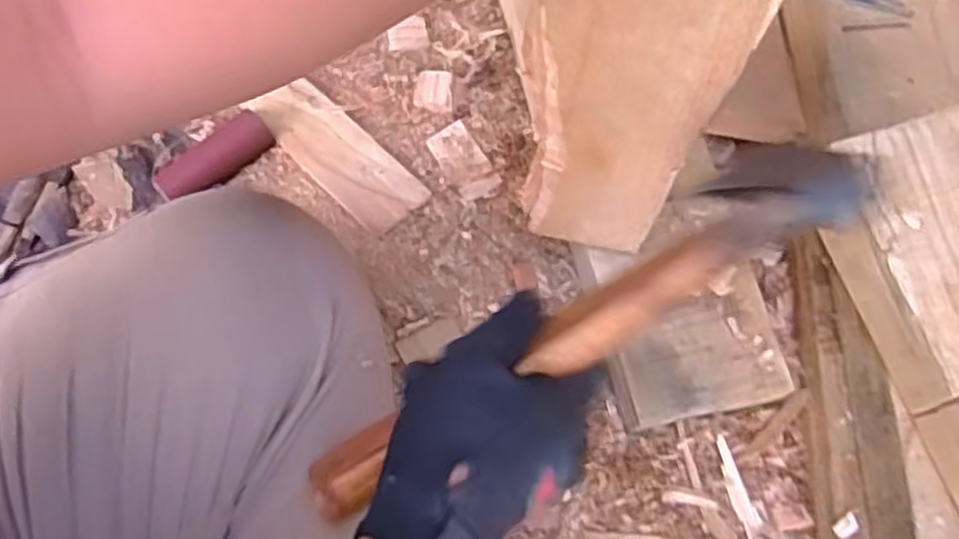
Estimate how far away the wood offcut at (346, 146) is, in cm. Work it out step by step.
Endpoints: (266, 93), (403, 219)
True size ~ 16.3 cm
Size in pixels = sqrt((403 - 266)**2 + (219 - 93)**2) = 186 px
Focal length ~ 800 px
Distance = focal length * true size / size in pixels = 800 * 16.3 / 186 = 70.1 cm
